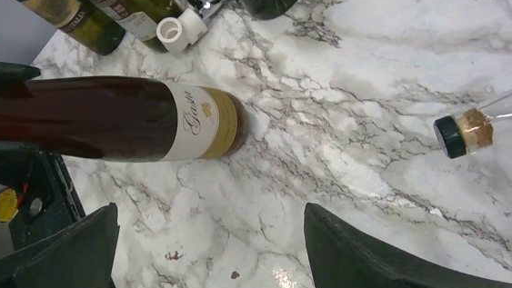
(1) Turn this photo 90° to the right: does the wine bottle located at 115,118 end up above or below the labelled bottle located at 466,132?
Solution: Above
(2) Gripper yanks the wine bottle located at 115,118 sideways, camera view: which way does it go, left or right?
Solution: Right
